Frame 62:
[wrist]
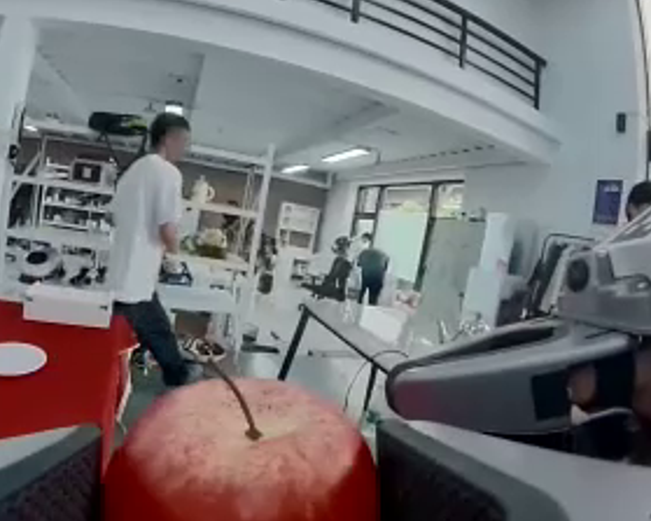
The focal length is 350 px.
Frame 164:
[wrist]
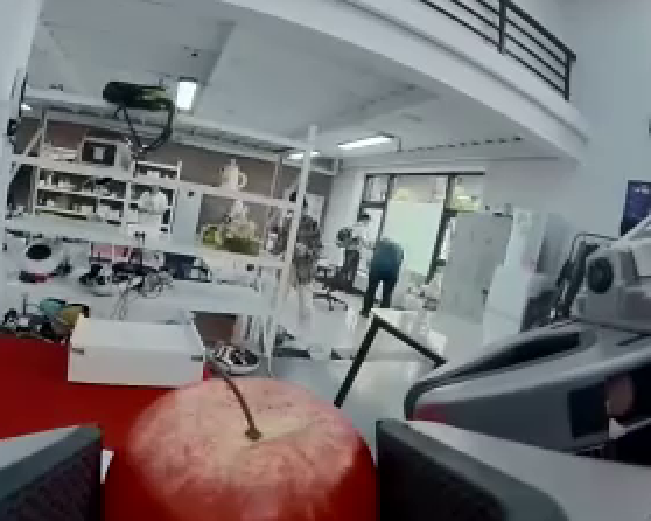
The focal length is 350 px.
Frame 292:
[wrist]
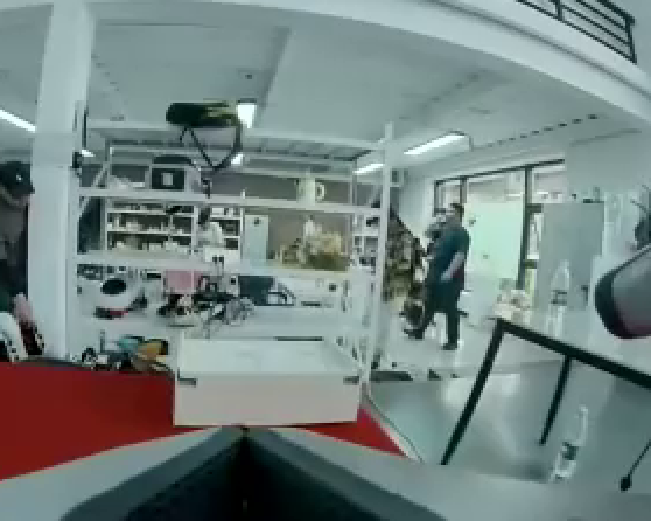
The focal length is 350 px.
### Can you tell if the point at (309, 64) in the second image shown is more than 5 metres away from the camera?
No.

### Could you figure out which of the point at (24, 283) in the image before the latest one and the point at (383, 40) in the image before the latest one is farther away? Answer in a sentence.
The farther one is the point at (383, 40) in the image before the latest one.

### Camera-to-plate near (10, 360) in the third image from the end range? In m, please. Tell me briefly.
Around 0.54 metres.

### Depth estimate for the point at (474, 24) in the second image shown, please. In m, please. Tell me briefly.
3.05 metres, roughly.

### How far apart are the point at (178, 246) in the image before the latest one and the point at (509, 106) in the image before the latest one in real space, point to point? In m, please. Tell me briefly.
Looks like 3.17 metres.

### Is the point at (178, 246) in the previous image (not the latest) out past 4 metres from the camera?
No.

